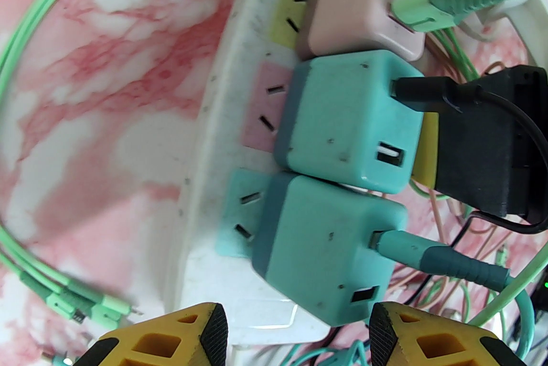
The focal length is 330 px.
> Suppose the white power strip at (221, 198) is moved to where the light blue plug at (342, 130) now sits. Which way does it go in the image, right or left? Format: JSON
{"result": "right"}
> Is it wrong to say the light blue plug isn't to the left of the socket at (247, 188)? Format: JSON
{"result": "no"}
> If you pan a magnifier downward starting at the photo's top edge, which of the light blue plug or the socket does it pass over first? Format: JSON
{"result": "the light blue plug"}
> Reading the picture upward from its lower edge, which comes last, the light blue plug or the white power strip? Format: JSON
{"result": "the light blue plug"}
